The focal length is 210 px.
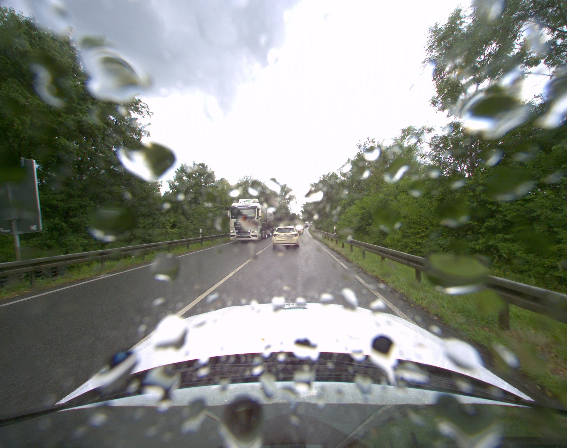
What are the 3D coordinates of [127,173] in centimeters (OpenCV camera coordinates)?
(-879, -267, 1164)

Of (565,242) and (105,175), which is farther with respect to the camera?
(105,175)

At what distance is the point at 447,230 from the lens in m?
9.18

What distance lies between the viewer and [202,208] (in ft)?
84.8

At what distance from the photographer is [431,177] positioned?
9584mm

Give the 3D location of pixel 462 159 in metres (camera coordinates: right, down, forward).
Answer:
(7.56, -2.71, 9.18)

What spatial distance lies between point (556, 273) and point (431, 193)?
6.61 metres

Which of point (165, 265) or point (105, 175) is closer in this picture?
point (165, 265)

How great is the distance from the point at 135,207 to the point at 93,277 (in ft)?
32.2

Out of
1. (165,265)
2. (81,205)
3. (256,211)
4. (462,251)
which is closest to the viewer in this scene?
(462,251)

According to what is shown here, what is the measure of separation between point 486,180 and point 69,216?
17.8 m

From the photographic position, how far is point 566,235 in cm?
439

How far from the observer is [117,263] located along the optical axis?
30.5 ft

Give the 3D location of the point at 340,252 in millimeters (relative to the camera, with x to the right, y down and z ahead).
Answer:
(2703, 1511, 10762)

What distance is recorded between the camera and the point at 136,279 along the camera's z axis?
6.25 m

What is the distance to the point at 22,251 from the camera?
7.04 metres

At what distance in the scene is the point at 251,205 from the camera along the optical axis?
19260 millimetres

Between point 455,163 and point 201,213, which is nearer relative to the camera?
point 455,163

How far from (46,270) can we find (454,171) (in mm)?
15657

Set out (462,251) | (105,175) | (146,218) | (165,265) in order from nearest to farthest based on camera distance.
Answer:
(462,251) → (165,265) → (105,175) → (146,218)

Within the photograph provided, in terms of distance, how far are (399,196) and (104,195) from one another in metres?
17.2

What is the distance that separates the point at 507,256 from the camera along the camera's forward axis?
5774mm

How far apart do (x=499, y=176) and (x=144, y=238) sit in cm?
1772
